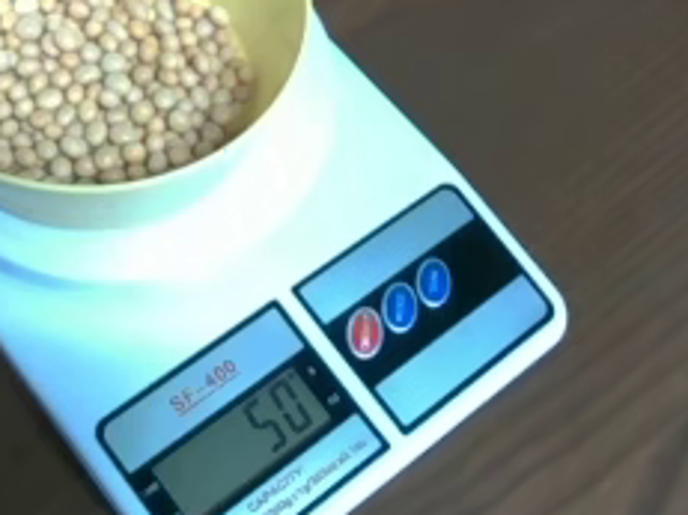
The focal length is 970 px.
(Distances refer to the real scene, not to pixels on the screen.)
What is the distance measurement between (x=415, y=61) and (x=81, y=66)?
13.8 cm

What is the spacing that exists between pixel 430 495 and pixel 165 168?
0.413ft

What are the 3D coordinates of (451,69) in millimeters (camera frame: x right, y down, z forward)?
(39, -70, 374)

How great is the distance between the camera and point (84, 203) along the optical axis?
238 mm

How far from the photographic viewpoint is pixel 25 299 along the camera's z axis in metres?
0.272

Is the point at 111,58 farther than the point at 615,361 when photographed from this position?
No

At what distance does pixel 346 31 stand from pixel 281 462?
0.176m

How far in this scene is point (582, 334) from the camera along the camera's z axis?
1.088 feet

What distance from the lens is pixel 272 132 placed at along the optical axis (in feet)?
0.982

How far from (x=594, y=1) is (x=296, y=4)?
176 millimetres

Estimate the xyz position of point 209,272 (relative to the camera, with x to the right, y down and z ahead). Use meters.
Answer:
(-0.040, 0.004, 0.286)

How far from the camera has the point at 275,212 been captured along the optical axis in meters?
0.295

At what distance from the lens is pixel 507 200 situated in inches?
13.83

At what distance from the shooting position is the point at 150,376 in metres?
0.272

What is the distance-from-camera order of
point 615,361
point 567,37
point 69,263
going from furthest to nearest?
1. point 567,37
2. point 615,361
3. point 69,263

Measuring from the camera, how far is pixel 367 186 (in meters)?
0.315

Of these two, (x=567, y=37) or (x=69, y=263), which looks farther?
(x=567, y=37)

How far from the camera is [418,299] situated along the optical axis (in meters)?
0.304

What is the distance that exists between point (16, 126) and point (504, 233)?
156 millimetres

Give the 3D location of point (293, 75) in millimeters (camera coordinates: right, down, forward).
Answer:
(-14, -47, 255)

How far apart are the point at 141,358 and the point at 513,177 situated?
6.11 inches

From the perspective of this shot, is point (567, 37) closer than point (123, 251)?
No

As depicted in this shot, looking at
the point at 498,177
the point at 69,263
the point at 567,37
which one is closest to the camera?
the point at 69,263
